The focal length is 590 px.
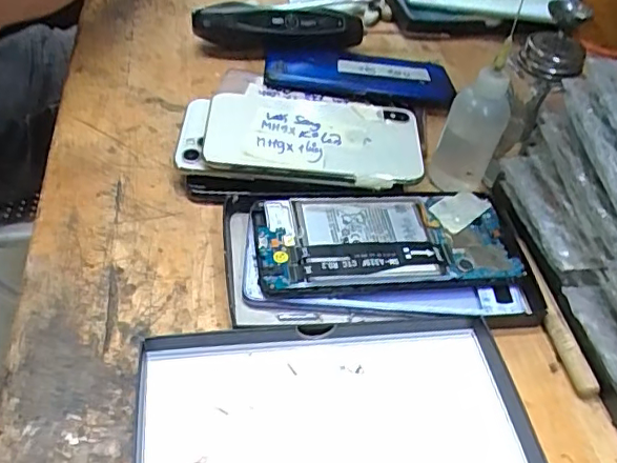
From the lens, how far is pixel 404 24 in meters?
0.504

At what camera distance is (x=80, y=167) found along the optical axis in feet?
1.241

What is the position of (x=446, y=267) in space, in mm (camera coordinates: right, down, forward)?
(77, 20, 329)

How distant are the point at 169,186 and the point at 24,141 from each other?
1.079 feet

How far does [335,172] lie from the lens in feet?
1.188

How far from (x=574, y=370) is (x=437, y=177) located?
0.153 metres

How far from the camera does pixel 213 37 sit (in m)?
0.455

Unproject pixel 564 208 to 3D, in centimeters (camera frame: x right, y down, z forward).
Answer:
(14.5, -1.3, 33.2)

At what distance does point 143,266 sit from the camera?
32.8 cm

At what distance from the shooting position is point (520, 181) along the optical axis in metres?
0.357

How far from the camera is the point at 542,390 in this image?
0.300 metres

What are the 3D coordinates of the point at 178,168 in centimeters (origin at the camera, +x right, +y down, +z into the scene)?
(-8.2, -3.9, 36.9)

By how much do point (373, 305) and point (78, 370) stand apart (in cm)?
15.3

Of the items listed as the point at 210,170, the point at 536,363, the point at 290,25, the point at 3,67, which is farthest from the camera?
the point at 3,67

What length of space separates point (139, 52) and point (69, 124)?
9.5cm

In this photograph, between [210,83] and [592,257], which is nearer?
[592,257]

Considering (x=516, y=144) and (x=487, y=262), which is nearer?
(x=487, y=262)

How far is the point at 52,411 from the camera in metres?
0.265

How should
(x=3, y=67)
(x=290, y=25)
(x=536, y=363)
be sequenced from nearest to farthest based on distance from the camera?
(x=536, y=363) < (x=290, y=25) < (x=3, y=67)

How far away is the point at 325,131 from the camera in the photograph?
1.228ft

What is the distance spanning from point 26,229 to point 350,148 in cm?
48.7

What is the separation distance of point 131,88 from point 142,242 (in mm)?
152

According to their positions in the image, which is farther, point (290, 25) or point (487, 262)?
point (290, 25)
